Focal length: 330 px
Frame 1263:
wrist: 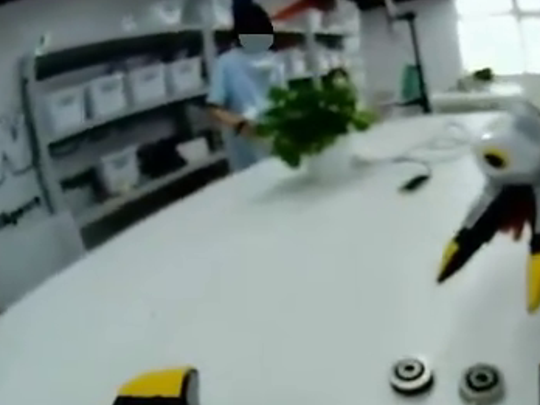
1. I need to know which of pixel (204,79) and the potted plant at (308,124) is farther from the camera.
Pixel (204,79) is further away.
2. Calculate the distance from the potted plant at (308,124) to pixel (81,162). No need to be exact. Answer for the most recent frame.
Approximately 2.2 m.
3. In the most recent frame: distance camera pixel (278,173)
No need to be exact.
Approximately 1.2 m.
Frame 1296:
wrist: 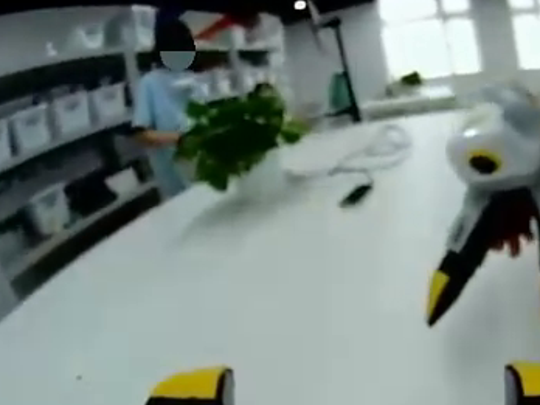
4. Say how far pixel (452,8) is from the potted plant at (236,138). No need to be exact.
They're about 4.9 m apart.
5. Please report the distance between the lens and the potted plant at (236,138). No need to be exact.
Somewhere near 0.8 m.
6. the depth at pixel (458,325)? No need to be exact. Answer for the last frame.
Looks like 0.3 m.
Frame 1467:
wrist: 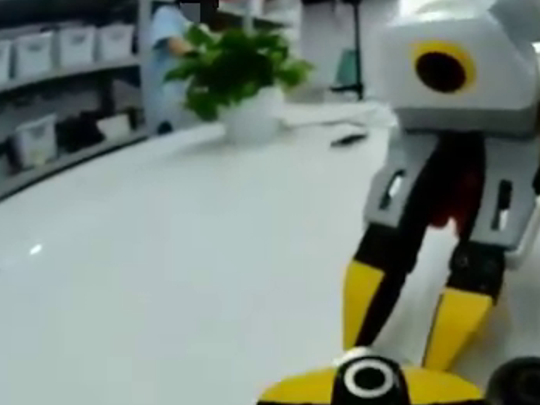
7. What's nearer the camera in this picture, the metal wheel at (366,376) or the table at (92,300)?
The metal wheel is closest.
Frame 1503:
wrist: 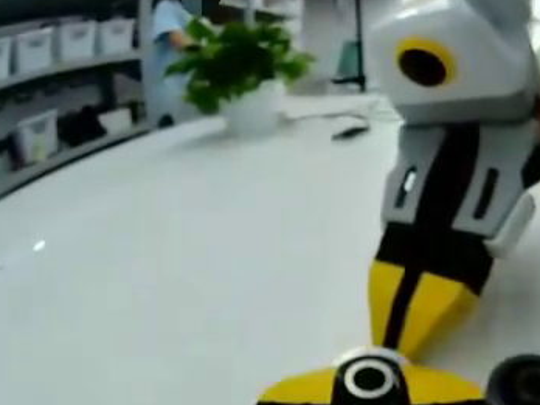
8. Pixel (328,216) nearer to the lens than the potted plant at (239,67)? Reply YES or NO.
YES
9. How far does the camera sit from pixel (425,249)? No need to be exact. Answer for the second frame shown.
Its depth is about 0.4 m.
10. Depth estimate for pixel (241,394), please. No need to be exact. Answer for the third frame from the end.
Roughly 0.3 m from the viewpoint.
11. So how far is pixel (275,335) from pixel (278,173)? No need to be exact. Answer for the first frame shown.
Around 0.9 m.
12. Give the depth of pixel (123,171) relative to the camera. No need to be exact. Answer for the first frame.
The depth is 2.3 m.
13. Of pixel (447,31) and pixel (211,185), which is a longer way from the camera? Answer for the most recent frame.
Pixel (211,185) lies farther out.
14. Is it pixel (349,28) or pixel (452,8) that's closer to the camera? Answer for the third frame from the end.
pixel (452,8)
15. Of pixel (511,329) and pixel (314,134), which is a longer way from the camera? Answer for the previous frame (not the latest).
Pixel (314,134) is deeper.
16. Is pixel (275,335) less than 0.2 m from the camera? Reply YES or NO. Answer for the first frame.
NO
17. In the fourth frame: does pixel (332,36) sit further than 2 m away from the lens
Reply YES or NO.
YES
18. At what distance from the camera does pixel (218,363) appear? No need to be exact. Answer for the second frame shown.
0.3 m from the camera.
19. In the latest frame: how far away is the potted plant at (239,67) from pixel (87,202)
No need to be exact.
roughly 0.4 m
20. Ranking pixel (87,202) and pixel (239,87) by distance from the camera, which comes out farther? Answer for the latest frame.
That would be pixel (239,87).
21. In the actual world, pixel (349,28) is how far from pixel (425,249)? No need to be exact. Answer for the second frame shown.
I'd say 5.2 m.
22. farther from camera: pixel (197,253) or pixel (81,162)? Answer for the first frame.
Pixel (81,162) lies farther out.
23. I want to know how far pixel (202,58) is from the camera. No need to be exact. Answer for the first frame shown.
Maybe 2.5 m.
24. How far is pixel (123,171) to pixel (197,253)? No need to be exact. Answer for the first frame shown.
Roughly 1.8 m.
